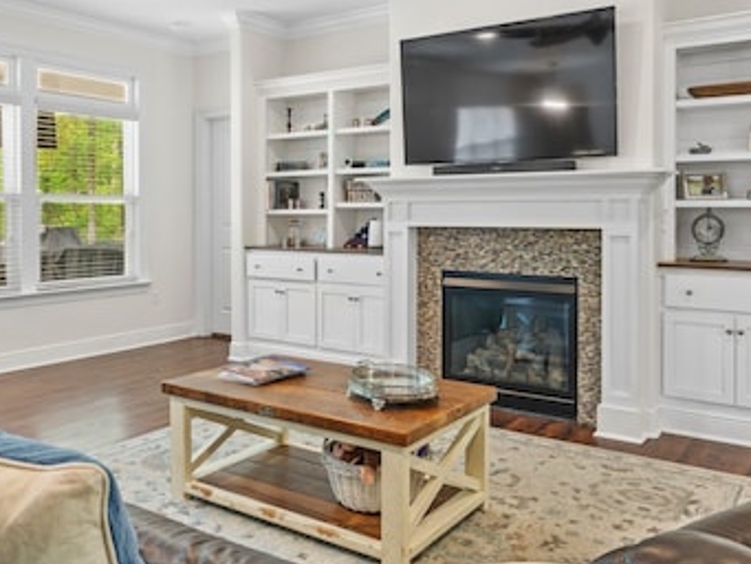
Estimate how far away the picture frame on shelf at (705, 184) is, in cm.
393.0
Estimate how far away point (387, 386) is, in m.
2.414
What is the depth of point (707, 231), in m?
3.938
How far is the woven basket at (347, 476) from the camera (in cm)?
239.3
